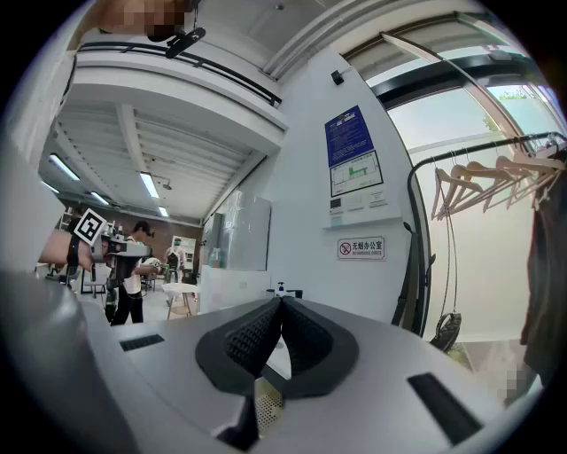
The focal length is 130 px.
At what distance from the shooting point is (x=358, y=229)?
2.132ft

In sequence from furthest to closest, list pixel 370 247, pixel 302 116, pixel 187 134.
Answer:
pixel 187 134 > pixel 302 116 > pixel 370 247

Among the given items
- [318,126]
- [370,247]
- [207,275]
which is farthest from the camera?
[318,126]

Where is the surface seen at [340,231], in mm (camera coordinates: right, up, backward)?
(320, -9, -727)

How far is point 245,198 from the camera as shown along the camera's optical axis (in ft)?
3.792

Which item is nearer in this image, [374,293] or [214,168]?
[374,293]

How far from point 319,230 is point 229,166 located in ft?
7.093

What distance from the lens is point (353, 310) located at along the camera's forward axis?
0.573 meters

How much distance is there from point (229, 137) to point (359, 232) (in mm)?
2002

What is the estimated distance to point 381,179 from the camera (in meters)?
0.547

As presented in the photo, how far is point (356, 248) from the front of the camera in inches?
25.13

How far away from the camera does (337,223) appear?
70.4cm

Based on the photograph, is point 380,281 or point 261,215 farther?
point 261,215

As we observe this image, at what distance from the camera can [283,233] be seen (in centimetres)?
111.8

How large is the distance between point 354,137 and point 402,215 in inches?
22.37

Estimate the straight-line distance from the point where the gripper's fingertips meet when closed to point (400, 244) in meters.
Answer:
0.636

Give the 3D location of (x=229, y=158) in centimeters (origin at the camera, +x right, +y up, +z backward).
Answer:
(-93.1, 121.2, -199.6)

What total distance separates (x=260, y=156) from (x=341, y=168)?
134.7 centimetres

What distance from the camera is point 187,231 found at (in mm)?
4482

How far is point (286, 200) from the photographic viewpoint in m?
1.167

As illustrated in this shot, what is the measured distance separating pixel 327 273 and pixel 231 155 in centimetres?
219.5

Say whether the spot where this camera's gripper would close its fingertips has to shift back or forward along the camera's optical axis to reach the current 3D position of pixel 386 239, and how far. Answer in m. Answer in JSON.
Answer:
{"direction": "forward", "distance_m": 0.425}

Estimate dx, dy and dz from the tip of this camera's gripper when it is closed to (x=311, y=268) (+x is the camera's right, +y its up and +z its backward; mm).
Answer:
(181, -192, -729)

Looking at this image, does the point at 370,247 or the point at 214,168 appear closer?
the point at 370,247

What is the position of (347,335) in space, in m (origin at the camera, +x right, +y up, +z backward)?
(0.032, -0.053, -0.053)

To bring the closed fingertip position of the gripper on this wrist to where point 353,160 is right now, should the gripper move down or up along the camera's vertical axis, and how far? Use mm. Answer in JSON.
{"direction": "up", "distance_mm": 467}

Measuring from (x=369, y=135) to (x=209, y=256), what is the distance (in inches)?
63.81
